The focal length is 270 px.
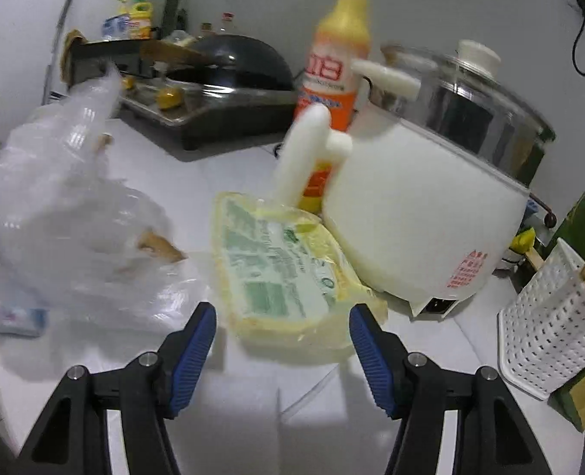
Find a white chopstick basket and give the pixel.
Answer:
(552,333)

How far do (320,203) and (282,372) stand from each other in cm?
17.6

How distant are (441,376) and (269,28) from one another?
84.0 centimetres

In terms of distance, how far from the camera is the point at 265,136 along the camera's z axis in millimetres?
462

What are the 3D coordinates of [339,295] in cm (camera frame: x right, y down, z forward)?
(3.0, 3.6, 16.2)

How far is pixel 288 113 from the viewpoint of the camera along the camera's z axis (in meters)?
0.445

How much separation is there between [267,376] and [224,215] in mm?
110

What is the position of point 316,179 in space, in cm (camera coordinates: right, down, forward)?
(2.3, -5.6, 24.9)

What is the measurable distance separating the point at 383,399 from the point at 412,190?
125mm

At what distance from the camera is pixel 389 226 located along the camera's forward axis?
0.172 meters

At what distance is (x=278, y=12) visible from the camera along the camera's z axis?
21.45 inches

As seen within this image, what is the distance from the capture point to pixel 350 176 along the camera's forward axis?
0.624 feet

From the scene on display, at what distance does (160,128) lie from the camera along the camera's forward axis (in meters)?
0.415

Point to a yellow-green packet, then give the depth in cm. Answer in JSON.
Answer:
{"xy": [277, 286], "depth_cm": 15.0}

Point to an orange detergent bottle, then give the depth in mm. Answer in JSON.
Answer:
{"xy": [331, 78], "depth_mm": 195}

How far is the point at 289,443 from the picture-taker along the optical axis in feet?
0.367

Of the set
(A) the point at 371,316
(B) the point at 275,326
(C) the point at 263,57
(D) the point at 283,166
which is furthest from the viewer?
(C) the point at 263,57

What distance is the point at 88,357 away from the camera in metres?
0.110

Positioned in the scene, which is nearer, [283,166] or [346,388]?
[346,388]

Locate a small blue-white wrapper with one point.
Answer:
(21,320)

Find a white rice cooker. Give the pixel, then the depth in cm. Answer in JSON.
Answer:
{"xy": [423, 207], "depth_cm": 15.2}

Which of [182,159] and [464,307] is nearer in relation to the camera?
[464,307]
